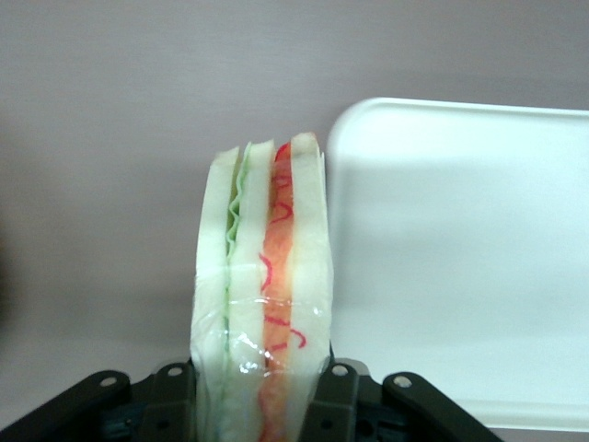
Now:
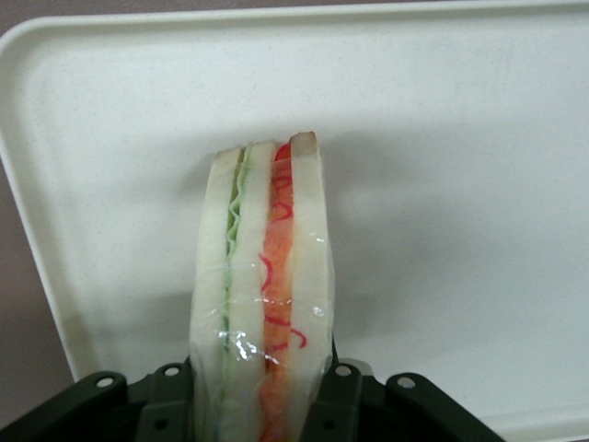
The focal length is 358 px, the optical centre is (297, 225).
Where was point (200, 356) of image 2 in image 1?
moved
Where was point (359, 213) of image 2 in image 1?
[524, 234]
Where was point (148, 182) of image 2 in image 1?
[395, 195]
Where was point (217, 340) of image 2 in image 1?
moved
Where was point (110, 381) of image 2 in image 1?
on the gripper
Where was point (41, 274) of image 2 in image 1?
hidden
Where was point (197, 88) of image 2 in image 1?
[443, 141]
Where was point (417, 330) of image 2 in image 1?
[544, 324]
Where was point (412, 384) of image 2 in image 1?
on the gripper
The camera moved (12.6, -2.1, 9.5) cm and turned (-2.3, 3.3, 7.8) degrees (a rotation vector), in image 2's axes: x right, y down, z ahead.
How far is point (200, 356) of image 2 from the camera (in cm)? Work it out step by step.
Match in image 1: it moved, so can't triangulate
Depth by eye: about 11.6 cm
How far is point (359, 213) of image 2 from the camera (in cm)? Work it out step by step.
Match in image 1: (524, 234)
Lens distortion: small
Corrected for the turn = (524, 234) rotated by (2.3, -3.3, -7.8) degrees = (495, 191)
Shift in x = 495 - 359 = 136 px
Pixels from centre = 495 - 297 = 198 px
Depth = (focal length * move right - pixels from centre * move ahead) / shift = (358 * 12.6 - 198 * 9.5) / 136 = (4510.8 - 1881) / 136 = 2629.8 / 136 = 19.3 cm
